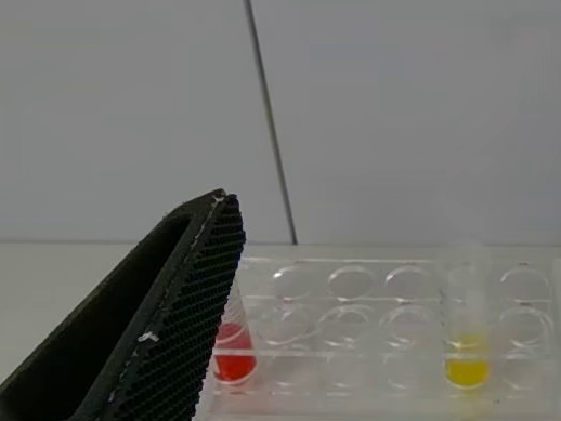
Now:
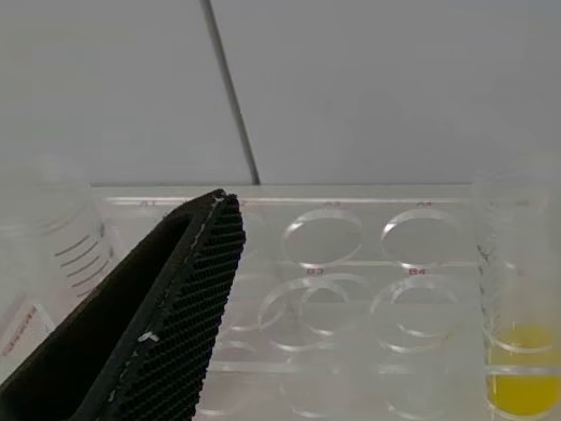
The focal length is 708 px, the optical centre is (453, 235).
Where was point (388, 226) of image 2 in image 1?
[389, 276]
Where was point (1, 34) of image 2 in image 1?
[140, 144]
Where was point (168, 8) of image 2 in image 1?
[250, 131]
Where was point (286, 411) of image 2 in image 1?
[325, 385]
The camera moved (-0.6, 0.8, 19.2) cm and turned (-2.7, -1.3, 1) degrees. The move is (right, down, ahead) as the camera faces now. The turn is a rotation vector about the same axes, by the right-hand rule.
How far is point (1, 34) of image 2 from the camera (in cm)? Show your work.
Match in image 1: (140, 144)
Lens distortion: small
With the camera's turn undone = (140, 144) rotated by (2.7, 1.3, -1) degrees = (155, 116)
Shift in x = 155 − 1 = 154 px
Pixels from centre = 155 − 453 = -298 px
Depth = (focal length × move right − pixels from centre × move ahead) ÷ shift = (708 × (-0.6) − (-298) × 19.2) ÷ 154 = (-424.8 − (-5721.6)) ÷ 154 = 5296.8 ÷ 154 = 34.4 cm
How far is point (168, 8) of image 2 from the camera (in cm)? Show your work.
Match in image 1: (250, 131)
Lens distortion: small
With the camera's turn undone = (250, 131) rotated by (2.7, 1.3, -1) degrees = (264, 101)
Shift in x = 264 − 168 = 96 px
Pixels from centre = 264 − 453 = -189 px
Depth = (focal length × move right − pixels from centre × move ahead) ÷ shift = (708 × (-0.6) − (-189) × 19.2) ÷ 96 = (-424.8 − (-3628.8)) ÷ 96 = 3204 ÷ 96 = 33.4 cm
